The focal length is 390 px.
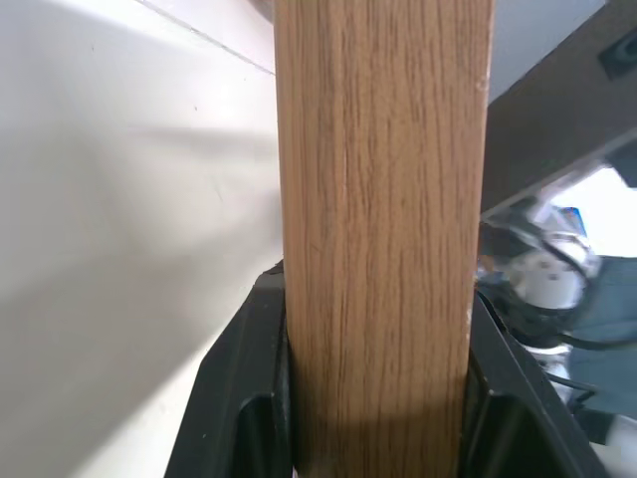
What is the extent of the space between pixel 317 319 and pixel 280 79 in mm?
38

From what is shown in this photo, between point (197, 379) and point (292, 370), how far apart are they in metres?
0.01

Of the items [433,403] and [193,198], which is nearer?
[433,403]

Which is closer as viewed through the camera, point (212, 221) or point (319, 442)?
point (319, 442)

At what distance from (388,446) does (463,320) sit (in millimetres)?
23

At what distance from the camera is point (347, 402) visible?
0.200 feet

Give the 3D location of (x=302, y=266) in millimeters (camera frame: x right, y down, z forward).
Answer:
(-3, 4, 61)

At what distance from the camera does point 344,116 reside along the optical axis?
0.06m

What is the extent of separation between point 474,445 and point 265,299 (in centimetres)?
4.2

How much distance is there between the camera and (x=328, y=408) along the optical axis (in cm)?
6.2

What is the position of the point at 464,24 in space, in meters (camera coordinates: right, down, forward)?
(0.021, -0.031, 0.056)

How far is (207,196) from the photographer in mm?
232

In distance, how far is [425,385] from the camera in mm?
60

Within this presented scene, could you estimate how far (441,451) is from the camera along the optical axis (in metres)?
0.06

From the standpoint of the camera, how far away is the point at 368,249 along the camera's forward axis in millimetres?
58

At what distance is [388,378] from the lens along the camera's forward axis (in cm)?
6.0

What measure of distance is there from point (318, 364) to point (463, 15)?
5.6 cm

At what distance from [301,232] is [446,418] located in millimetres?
37

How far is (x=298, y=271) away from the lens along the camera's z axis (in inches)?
2.41

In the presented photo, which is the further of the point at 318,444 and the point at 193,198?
the point at 193,198

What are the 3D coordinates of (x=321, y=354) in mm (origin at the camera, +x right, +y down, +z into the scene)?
(1, 18, 61)
